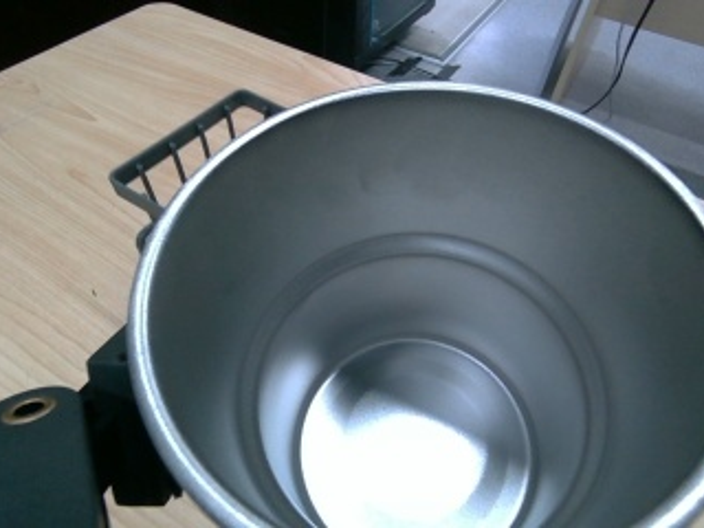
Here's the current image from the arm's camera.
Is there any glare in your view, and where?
Yes, on the container's inside bottom.
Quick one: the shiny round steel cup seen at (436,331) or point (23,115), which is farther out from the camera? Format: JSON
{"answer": "point (23,115)"}
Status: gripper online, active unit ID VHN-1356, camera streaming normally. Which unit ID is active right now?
VHN-1356
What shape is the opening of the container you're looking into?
The opening is round.
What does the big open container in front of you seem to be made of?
It seems to be made of metal, probably stainless steel.
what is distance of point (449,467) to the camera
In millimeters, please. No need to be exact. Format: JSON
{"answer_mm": 106}
